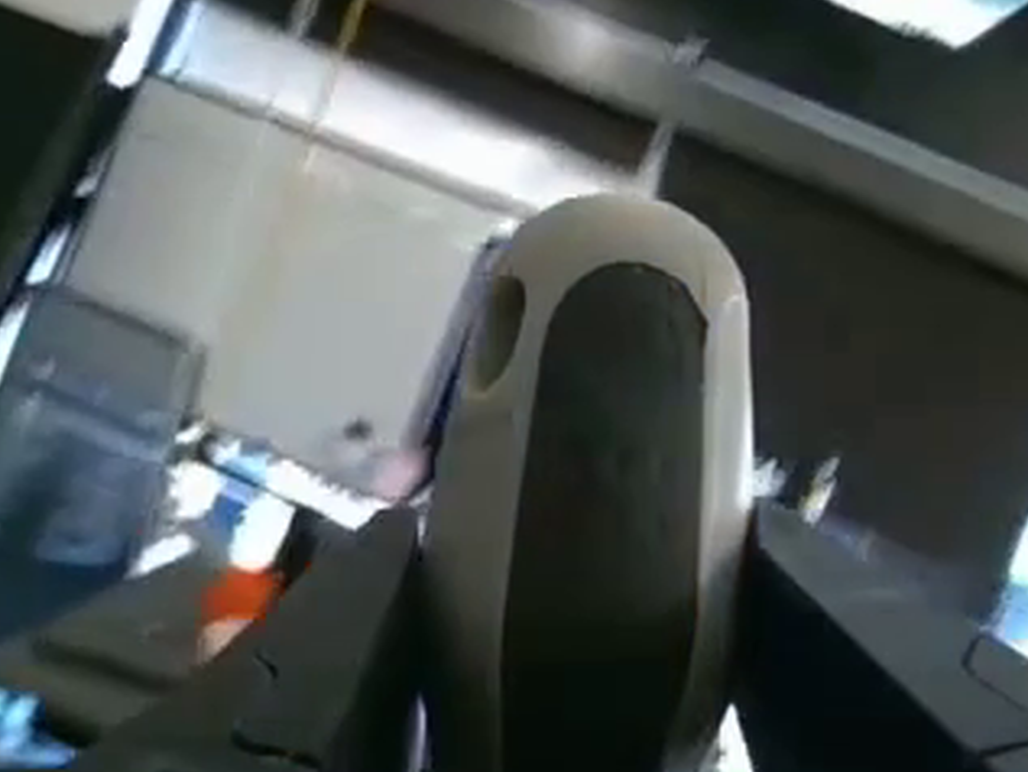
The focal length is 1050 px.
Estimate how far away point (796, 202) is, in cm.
335.6
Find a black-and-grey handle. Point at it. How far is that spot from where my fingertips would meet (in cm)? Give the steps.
Where the fingertips would meet: pixel (580, 547), depth ≈ 10.9 cm
Black-and-grey handle: pixel (585, 527), depth ≈ 8.9 cm
Forward = object depth - fingertip depth = 8.9 - 10.9 = -2.0 cm
Right of the fingertips ≈ -0.2 cm
Down from the fingertips ≈ -0.5 cm
Total distance = √(forward² + right² + down²) = √((-2.0)² + (-0.2)² + (-0.5)²) = 2.1 cm
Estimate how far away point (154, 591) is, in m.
1.241
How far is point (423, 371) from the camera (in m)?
2.807
